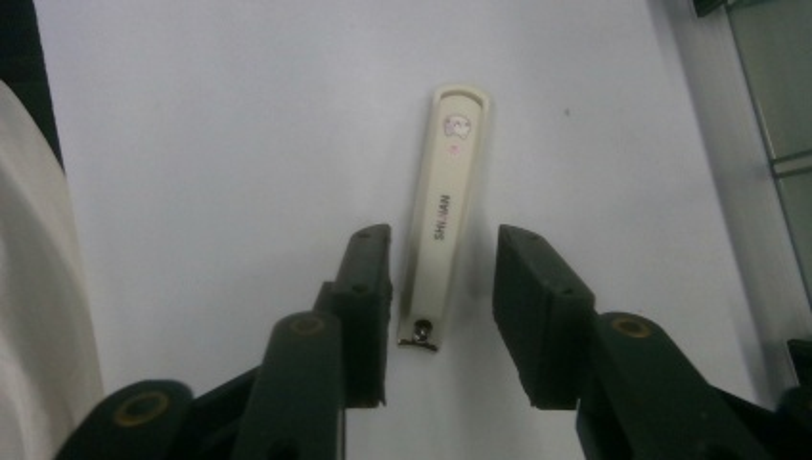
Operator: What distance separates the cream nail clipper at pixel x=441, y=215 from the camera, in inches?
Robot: 4.3 inches
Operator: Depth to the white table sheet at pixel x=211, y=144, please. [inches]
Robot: 4.7 inches
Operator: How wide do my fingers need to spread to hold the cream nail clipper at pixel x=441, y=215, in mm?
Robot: 14 millimetres
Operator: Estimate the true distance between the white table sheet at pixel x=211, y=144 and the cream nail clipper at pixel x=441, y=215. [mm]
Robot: 68 millimetres
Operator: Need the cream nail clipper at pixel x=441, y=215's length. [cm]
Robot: 7.2 centimetres
